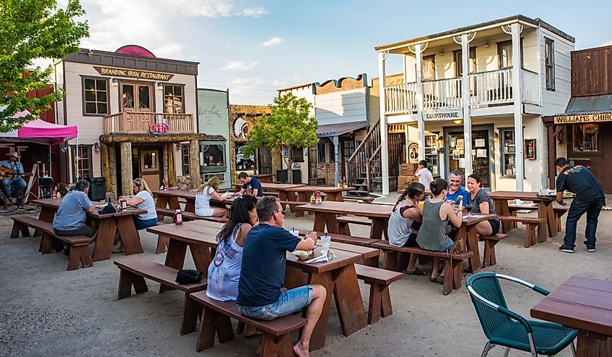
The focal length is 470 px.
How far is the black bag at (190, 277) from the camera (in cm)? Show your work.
Opposite edges: (175, 277), (201, 277)
Real span ≈ 26.2 cm
Span in the image = 201 - 175 = 26 px
Distance from the camera = focal length × real span / span in the image = 470 × 26.2 / 26 = 473.6 cm
